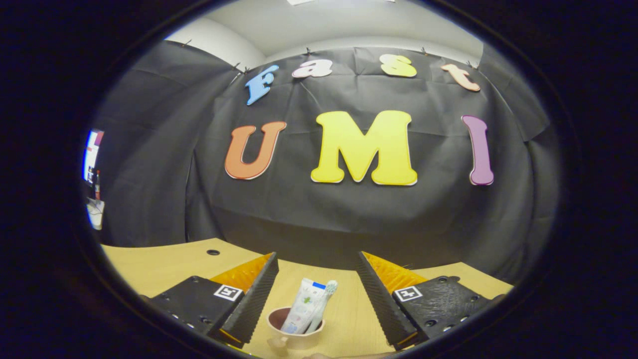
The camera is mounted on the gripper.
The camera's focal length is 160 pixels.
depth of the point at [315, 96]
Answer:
65.7 centimeters
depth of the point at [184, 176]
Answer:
69.9 centimeters
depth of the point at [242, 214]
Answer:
60.8 centimeters
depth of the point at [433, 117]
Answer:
46.5 centimeters
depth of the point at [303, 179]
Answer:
58.0 centimeters
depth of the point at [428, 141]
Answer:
45.9 centimeters
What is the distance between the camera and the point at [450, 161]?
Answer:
41.2 centimeters
